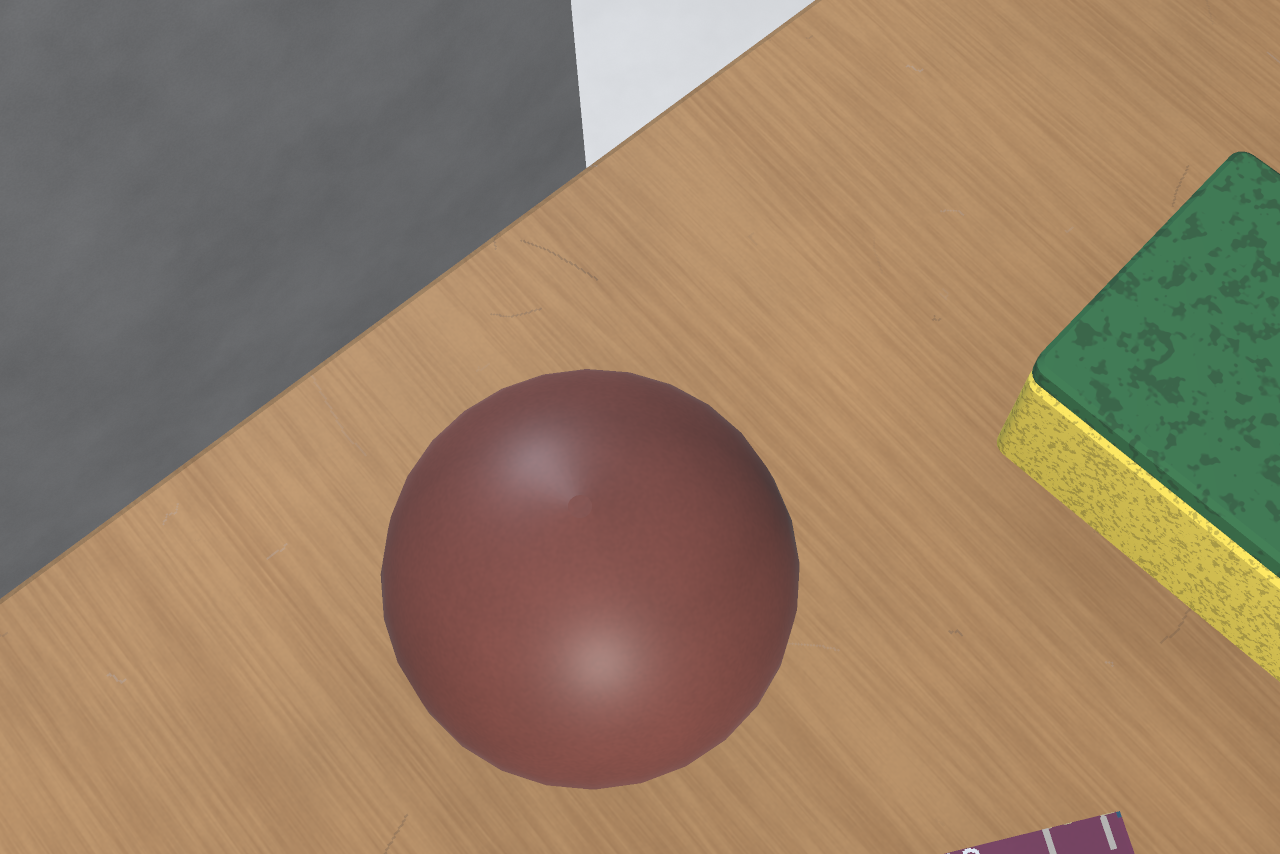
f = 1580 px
Now determine: pixel column 696, row 719 or pixel column 620, row 363, which is farther from the camera?
pixel column 620, row 363

In the actual world, the ball near column 590, row 579 is how far from pixel column 620, row 363? Measure in centimeters. Digits only.
9.1

Can you tell how far the ball near column 590, row 579 is from the camera? Measure in centimeters. Digits only.
22.1

camera to pixel column 1162, row 300 distance pls
Measure in centimeters. Digits only.
26.6

How far from the camera would you say pixel column 785, row 458 is? Measure in centimeters. Digits only.
29.8

Would pixel column 184, row 297 be more than 100 cm from the camera in this shot? Answer yes or no.
No.

